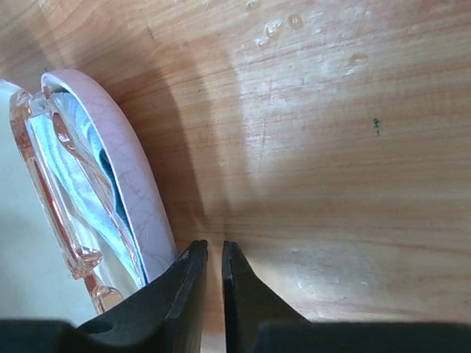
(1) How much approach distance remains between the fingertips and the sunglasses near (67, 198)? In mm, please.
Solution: 16 millimetres.
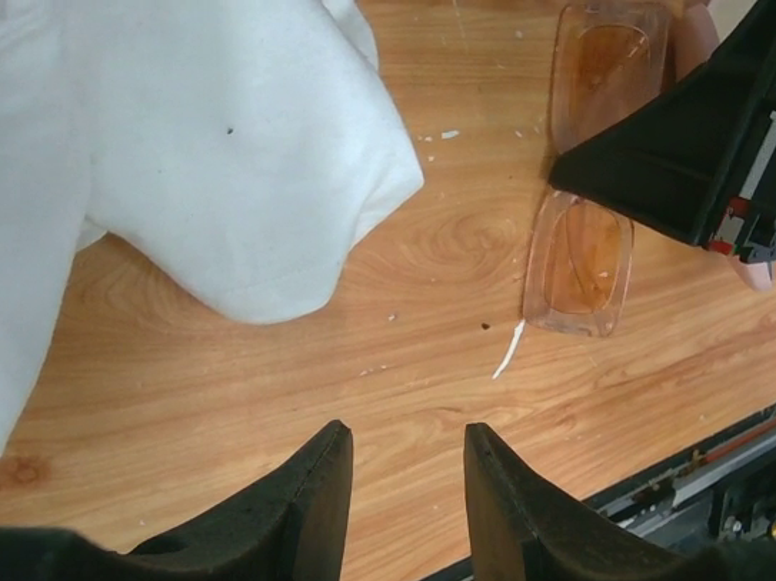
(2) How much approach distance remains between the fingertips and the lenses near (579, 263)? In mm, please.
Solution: 157 millimetres.
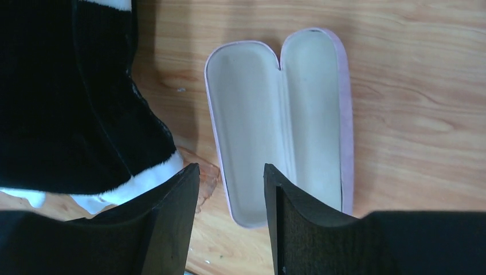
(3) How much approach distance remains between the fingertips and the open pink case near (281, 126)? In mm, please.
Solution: 62 millimetres.
